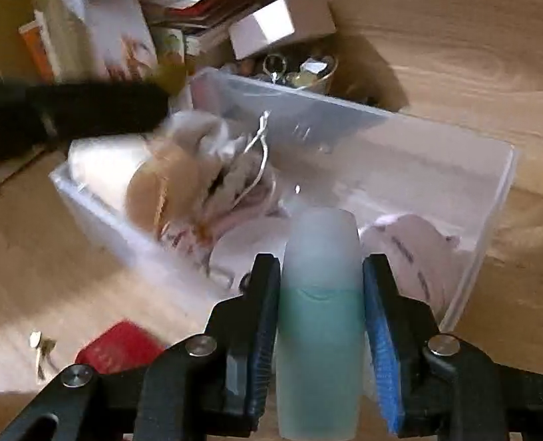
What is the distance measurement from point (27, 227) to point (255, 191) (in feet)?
0.765

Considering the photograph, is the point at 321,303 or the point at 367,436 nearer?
the point at 321,303

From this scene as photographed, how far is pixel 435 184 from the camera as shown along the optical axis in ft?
0.860

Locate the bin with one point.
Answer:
[490,191]

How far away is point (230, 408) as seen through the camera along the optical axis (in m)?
0.073

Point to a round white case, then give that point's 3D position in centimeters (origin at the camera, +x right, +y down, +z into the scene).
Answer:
(410, 249), at (6.4, 1.5, 18.4)

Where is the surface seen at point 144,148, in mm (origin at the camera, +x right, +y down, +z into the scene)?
(-70, -37, 214)

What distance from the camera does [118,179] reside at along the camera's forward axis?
0.693 ft

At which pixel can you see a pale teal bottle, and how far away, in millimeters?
(321, 322), 108 millimeters

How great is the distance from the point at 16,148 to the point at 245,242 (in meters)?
0.164

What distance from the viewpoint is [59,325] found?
26.0cm

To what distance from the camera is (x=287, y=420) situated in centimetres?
11.2

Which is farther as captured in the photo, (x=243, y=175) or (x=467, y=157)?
(x=243, y=175)

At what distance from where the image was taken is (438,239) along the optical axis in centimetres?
19.0

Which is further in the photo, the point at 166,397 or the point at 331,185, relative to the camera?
the point at 331,185

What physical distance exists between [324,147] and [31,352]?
26.7 cm

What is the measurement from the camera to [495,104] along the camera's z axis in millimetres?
321

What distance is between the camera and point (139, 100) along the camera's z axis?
0.388 ft

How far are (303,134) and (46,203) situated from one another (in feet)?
0.849

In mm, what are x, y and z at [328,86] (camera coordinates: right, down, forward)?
(50, -119, 350)
